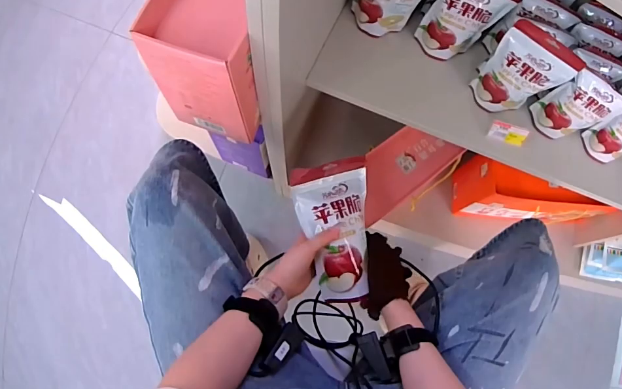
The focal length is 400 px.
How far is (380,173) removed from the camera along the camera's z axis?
0.738 m

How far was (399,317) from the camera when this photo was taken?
0.494 metres

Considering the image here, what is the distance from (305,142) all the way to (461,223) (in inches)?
17.04

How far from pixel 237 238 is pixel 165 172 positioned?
174mm

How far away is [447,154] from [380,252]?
29.7 centimetres

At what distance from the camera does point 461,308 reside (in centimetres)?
51.8

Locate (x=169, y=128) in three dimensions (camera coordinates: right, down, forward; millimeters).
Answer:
(-351, -144, 925)

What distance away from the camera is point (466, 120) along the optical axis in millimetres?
615

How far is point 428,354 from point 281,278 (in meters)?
0.202

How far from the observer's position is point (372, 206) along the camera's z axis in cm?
71.5

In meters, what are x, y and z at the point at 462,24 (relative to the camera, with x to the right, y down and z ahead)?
(0.220, -0.261, 0.542)

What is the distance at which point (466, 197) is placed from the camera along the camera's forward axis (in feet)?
2.863

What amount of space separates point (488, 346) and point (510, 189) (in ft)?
1.222

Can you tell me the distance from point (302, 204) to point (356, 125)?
15.73 inches

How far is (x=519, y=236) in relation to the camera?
56.2 cm

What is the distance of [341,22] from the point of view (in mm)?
640

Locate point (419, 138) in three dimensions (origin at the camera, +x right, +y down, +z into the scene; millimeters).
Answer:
(215, -111, 769)

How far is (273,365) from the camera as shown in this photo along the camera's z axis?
474mm
